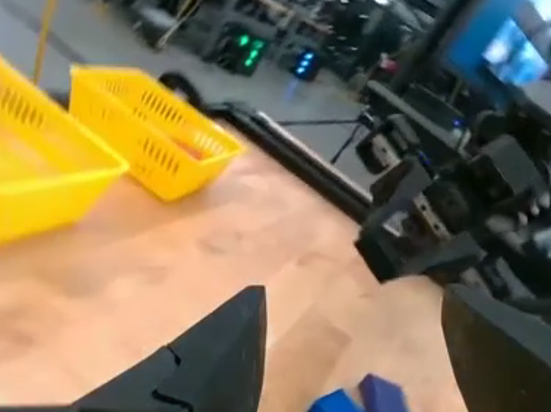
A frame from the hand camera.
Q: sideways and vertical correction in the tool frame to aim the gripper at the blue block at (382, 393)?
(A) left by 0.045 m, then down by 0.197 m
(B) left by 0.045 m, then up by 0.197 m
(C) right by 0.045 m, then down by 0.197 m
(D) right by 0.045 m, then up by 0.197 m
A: (C) right by 0.045 m, then down by 0.197 m
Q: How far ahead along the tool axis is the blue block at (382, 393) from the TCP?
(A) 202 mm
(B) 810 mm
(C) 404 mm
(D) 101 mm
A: (A) 202 mm
